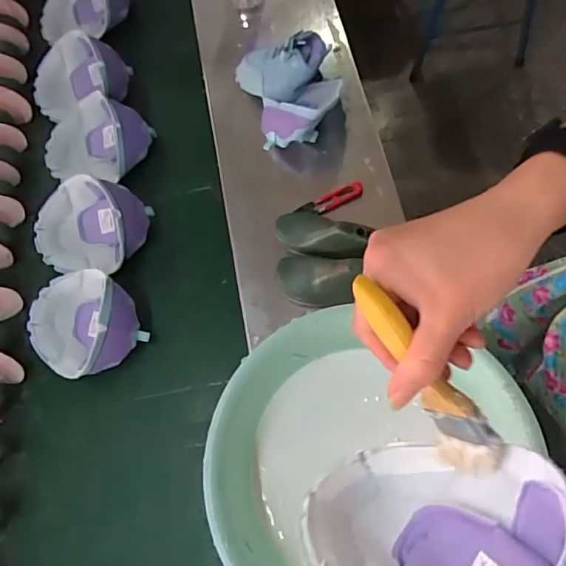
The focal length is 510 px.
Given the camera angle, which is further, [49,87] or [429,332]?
[49,87]

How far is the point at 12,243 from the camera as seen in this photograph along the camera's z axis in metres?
0.77

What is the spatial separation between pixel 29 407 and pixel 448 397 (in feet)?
2.00

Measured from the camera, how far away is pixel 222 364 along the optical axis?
682 millimetres

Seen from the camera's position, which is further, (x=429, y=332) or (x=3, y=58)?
(x=3, y=58)

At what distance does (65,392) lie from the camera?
69.0cm

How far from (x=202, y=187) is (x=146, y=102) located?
19.4 cm

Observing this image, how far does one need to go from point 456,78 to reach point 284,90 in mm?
1090

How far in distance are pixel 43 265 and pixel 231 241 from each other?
0.28 metres

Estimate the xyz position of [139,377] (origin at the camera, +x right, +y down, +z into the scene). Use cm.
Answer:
(-19.3, 12.7, 68.3)

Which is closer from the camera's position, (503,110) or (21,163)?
(21,163)

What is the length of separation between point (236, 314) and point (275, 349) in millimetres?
173

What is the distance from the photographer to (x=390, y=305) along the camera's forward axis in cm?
27.2

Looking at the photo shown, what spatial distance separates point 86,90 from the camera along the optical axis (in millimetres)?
845

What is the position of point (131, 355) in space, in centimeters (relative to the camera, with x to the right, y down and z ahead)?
(-20.5, 9.9, 69.0)

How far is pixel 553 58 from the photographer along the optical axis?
5.242 feet

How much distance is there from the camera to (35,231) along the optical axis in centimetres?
75.0

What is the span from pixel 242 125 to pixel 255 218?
0.16m

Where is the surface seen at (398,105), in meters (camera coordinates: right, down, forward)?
(0.360, -0.553, 1.584)

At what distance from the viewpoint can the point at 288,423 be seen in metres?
0.57

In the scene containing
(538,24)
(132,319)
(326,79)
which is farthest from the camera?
(538,24)

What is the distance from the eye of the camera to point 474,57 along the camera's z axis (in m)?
1.64

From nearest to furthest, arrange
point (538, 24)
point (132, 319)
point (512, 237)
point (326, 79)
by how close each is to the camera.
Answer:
point (512, 237), point (132, 319), point (326, 79), point (538, 24)
